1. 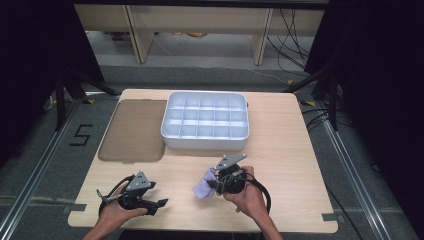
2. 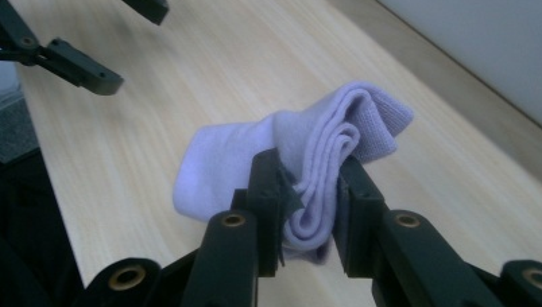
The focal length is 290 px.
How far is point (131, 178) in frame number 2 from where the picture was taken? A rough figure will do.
Approx. 19 cm
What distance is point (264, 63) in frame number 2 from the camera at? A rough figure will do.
Approx. 22 cm
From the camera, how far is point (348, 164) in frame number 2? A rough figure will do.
Approx. 9 cm
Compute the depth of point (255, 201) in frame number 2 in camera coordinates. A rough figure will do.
Approx. 7 cm
